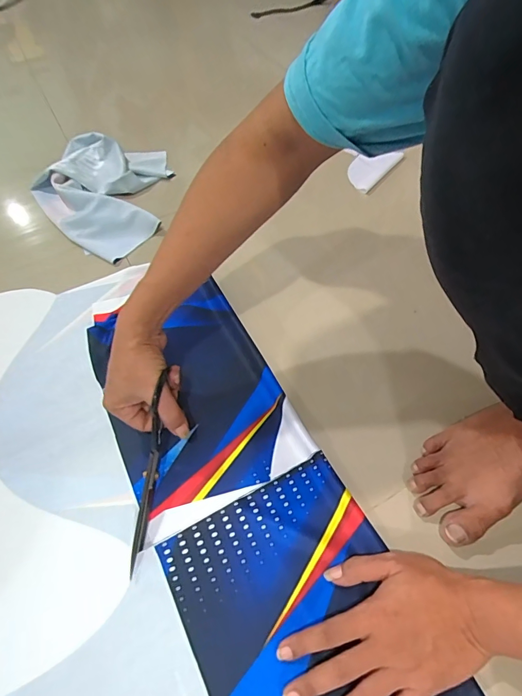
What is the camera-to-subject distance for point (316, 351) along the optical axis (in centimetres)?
57.1

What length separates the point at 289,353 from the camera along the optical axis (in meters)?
0.566

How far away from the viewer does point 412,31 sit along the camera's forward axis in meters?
0.245

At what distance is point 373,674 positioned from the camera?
351mm

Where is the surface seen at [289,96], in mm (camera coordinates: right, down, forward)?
(24, -214, 338)

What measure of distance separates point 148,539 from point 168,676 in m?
0.121

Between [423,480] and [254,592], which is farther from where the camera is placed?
[423,480]

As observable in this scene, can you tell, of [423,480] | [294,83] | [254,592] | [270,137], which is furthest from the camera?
[423,480]

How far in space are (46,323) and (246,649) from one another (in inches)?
19.65

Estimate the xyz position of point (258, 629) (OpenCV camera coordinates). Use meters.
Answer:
(-0.003, 0.275, 0.387)

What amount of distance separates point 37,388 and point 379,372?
467 millimetres

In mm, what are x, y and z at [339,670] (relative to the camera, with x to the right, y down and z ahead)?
(69, 285, 350)

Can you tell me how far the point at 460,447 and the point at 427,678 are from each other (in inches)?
8.71

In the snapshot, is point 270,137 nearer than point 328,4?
Yes

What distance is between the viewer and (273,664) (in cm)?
37.0

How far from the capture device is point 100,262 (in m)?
0.658

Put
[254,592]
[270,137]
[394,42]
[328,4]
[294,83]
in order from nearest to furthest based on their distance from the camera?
[394,42], [294,83], [270,137], [254,592], [328,4]

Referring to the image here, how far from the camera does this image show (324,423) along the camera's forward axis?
50.7 cm

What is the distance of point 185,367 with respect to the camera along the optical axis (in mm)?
554

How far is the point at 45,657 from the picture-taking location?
0.378m

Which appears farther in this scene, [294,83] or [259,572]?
[259,572]

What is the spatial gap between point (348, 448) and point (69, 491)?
1.091 feet

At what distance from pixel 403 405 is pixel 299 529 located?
210mm
